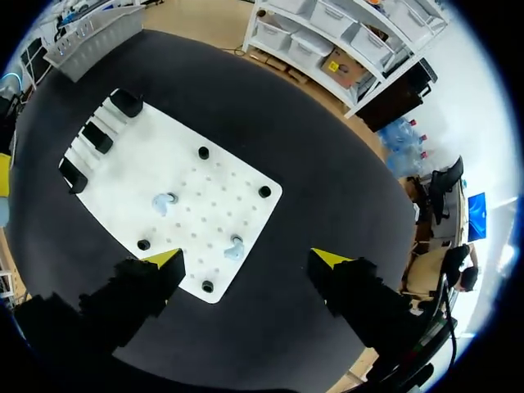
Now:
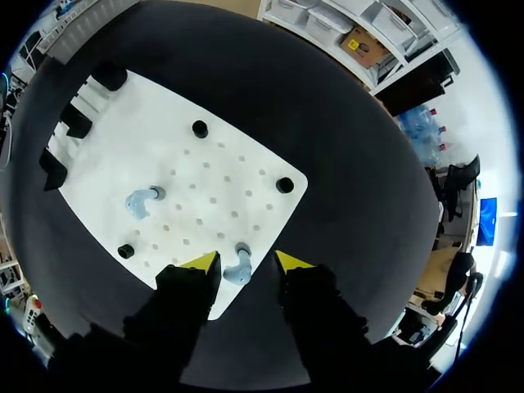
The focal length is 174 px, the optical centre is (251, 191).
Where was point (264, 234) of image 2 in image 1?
[252, 228]
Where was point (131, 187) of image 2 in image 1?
[150, 193]
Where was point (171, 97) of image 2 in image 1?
[180, 127]
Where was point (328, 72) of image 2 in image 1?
[299, 103]
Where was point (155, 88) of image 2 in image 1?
[166, 119]
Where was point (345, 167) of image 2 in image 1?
[312, 178]
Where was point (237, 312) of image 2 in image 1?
[233, 296]
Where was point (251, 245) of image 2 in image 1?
[242, 235]
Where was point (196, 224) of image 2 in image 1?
[202, 222]
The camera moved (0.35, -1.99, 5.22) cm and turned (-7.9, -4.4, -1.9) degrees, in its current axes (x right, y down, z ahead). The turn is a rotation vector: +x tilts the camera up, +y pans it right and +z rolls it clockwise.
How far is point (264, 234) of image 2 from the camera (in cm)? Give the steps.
In image 1: (252, 228)
Lens distortion: small
With the camera's turn undone = (252, 228) rotated by (7.9, 4.4, 1.9) degrees = (264, 204)
Disparity in y = 204 − 234 = -30 px
Pixels from centre = 204 − 191 = 13 px
Depth = (focal length × move down − pixels from centre × move ahead) ÷ disparity = (174 × (-1.99) − 13 × 5.22) ÷ (-30) = (-346.26 − 67.86) ÷ (-30) = -414.12 ÷ (-30) = 13.8 cm
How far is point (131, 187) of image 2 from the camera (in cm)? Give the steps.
In image 1: (150, 193)
Lens distortion: too large to triangulate
Depth ≈ 12.0 cm
